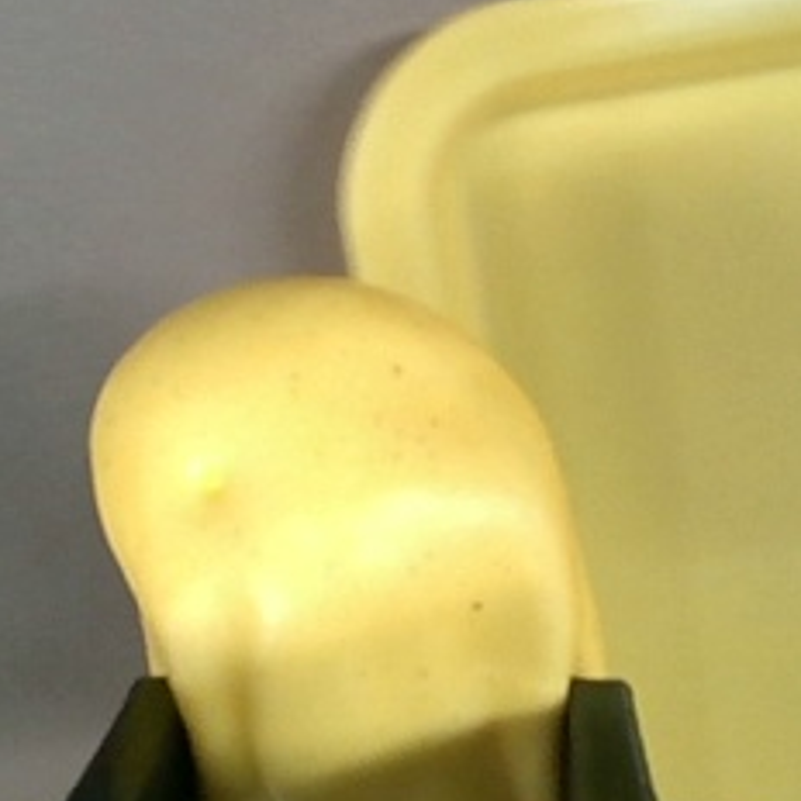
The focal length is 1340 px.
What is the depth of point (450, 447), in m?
0.160
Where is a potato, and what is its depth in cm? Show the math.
Position in the image: (329, 481)
Opposite edges: (176, 693), (585, 579)
Apparent span = sqrt((585 - 176)^2 + (693 - 579)^2) = 425 px
True span ≈ 5.0 cm
Depth = focal length * true span / apparent span = 1340 * 5.0 / 425 = 15.8 cm
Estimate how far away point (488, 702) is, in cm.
15.3
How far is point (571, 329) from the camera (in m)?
0.285
